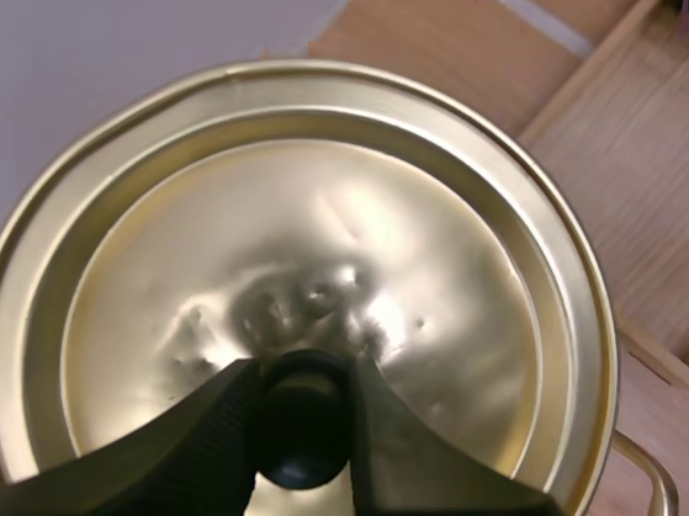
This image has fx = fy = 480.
Q: Distance of pixel 647,218 from the lens? Use meters.
A: 0.273 metres
Q: Tell me the distance from the camera to pixel 128,176. Use meters.
A: 0.137 metres
Q: what's the gap in depth from the small black knob at 305,436 to pixel 528,309
Use meters.
A: 0.031 metres
